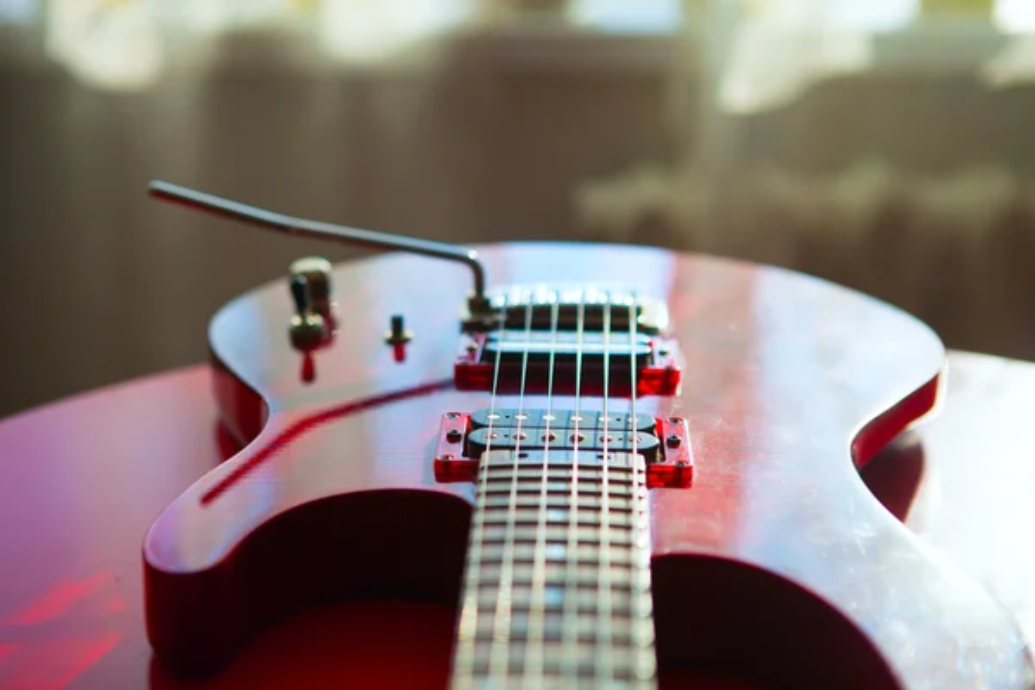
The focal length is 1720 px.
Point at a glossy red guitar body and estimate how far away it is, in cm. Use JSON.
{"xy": [716, 535], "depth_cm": 58.3}
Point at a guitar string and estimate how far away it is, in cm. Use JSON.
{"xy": [506, 564], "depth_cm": 54.5}
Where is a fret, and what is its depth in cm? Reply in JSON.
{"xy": [561, 656], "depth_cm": 50.4}
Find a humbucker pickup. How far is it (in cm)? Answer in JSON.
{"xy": [563, 440], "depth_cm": 63.1}
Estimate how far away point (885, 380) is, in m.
0.724
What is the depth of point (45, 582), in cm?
62.9
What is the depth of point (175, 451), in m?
0.748
